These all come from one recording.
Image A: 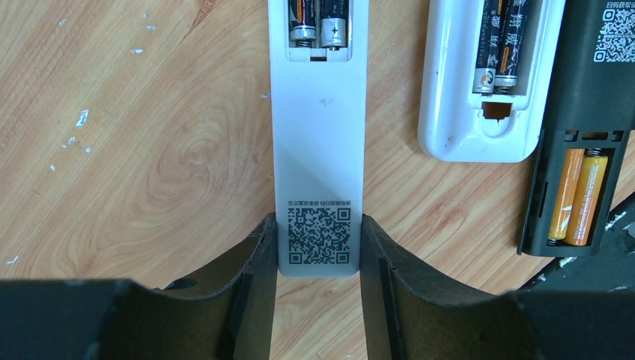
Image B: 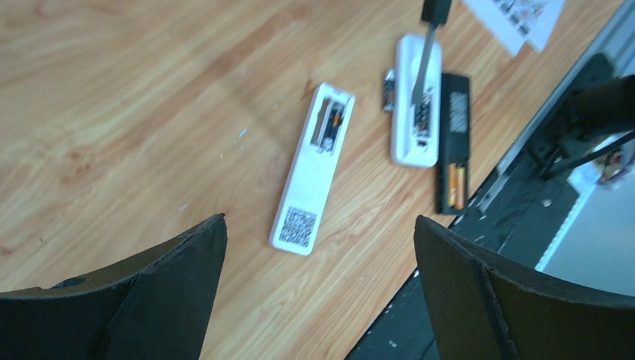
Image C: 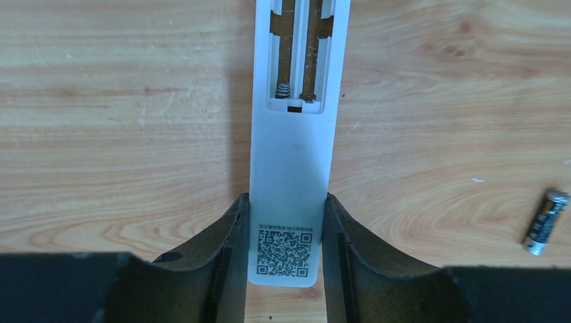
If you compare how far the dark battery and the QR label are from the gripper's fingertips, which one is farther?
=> dark battery
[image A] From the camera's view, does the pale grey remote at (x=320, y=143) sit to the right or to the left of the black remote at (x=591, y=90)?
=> left
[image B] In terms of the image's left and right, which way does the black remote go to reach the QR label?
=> left
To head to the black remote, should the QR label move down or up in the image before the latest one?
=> up
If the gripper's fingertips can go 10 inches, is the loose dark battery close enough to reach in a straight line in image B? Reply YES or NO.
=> YES
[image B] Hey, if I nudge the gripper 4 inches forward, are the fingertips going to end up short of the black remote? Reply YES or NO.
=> YES
